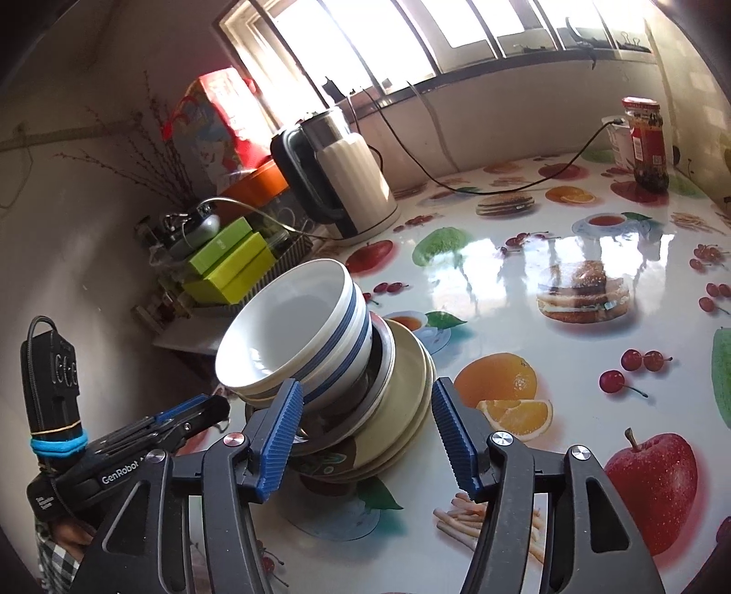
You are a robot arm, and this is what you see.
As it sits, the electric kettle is 8.6 inches tall.
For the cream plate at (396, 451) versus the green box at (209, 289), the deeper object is the green box.
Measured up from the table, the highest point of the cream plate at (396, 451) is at 1.0 inches.
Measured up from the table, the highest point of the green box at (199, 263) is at 5.7 inches.
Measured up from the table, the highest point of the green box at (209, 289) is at 3.9 inches.
